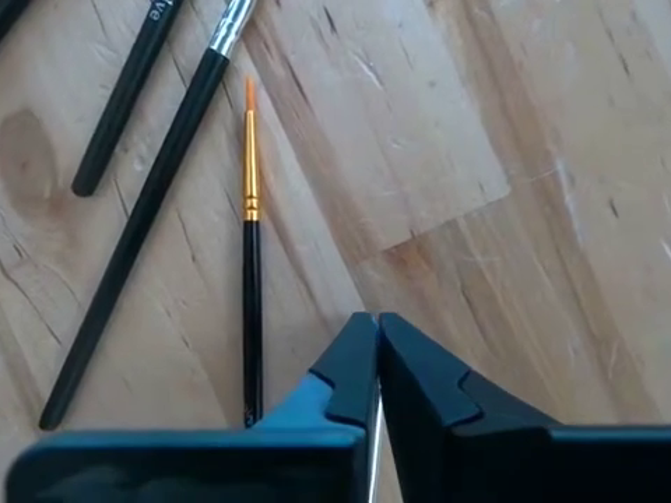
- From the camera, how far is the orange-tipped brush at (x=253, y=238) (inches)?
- Its depth is about 4.4 inches.
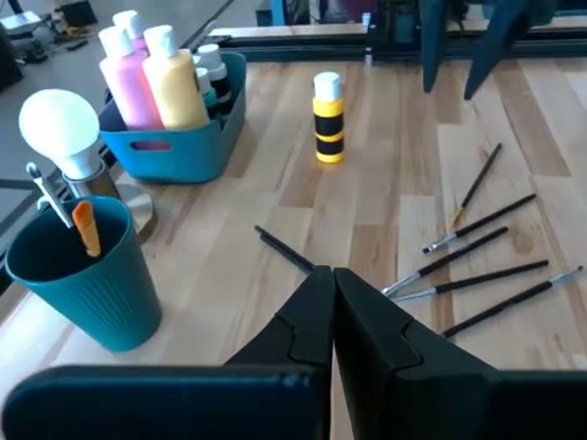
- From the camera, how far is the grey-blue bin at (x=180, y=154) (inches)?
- Its depth is about 16.9 inches.
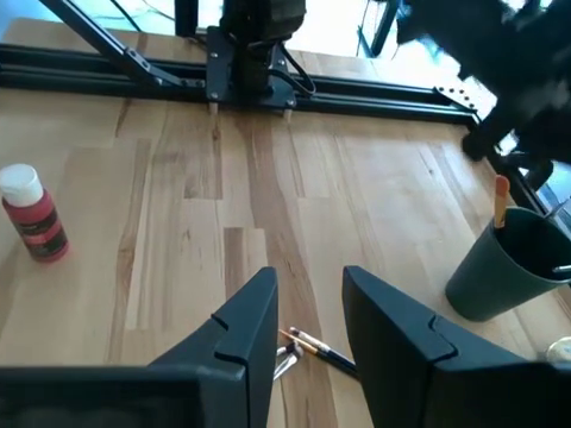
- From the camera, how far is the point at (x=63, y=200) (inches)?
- Its depth is about 15.7 inches.
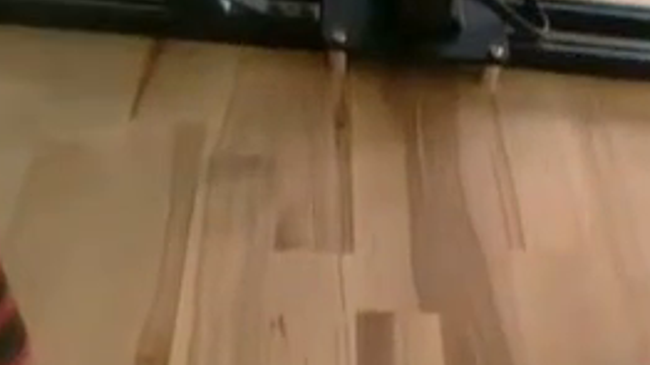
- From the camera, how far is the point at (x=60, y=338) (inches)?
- Its depth is about 15.9 inches.
